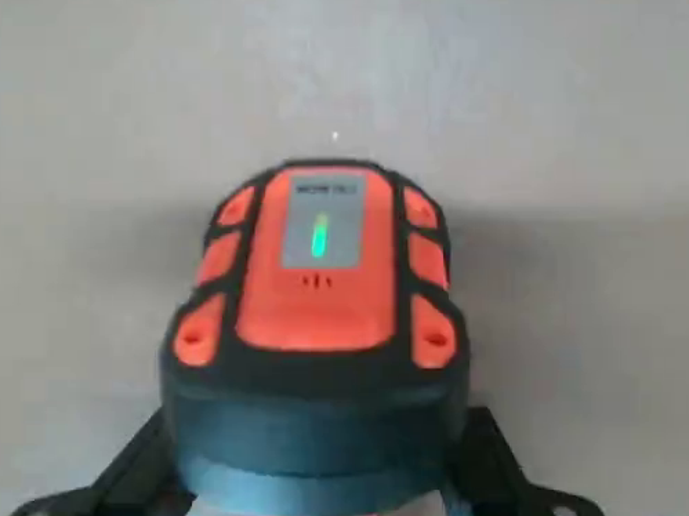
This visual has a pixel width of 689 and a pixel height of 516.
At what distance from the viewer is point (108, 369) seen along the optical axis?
7.82 inches

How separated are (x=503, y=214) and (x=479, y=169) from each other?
0.018m

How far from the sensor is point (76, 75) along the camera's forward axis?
0.180 meters

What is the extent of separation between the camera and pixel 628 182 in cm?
18.1

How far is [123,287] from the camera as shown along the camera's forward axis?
0.193 meters

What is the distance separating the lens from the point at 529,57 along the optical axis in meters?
0.175

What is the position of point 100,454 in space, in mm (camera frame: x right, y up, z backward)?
(-93, -75, -205)

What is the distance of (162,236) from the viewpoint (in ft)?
0.620

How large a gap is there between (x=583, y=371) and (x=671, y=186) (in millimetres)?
73

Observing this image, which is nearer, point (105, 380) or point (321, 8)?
point (321, 8)

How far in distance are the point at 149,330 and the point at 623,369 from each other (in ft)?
0.571

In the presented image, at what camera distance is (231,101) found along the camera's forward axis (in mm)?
180

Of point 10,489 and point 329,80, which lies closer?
point 329,80

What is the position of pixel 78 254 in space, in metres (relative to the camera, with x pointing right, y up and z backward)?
(-0.094, 0.001, -0.191)

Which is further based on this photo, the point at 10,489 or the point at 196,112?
the point at 10,489

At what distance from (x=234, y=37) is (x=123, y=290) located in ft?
0.315

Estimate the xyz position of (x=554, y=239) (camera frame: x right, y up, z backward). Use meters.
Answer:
(0.074, 0.007, -0.186)

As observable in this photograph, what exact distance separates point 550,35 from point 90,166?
0.530 feet

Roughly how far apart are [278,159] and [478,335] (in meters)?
0.095

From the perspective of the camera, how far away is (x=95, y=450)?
0.205 metres

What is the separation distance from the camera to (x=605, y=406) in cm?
19.7
